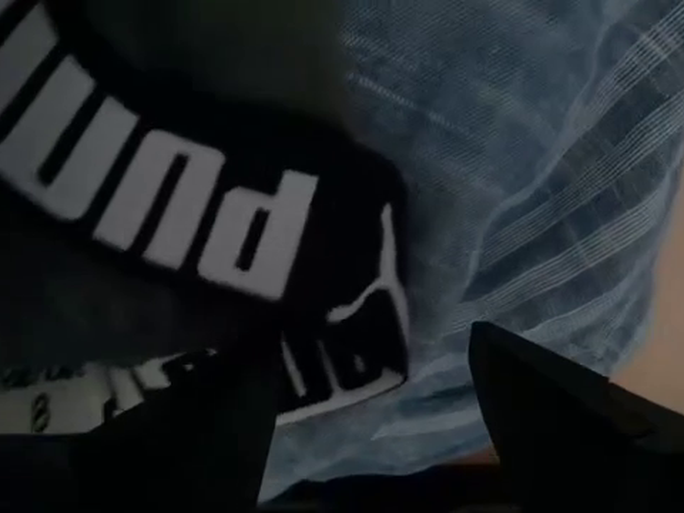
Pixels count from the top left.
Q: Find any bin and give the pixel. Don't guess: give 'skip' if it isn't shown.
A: skip
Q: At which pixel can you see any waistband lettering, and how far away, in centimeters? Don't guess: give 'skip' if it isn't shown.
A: (x=158, y=214), 9.1 cm
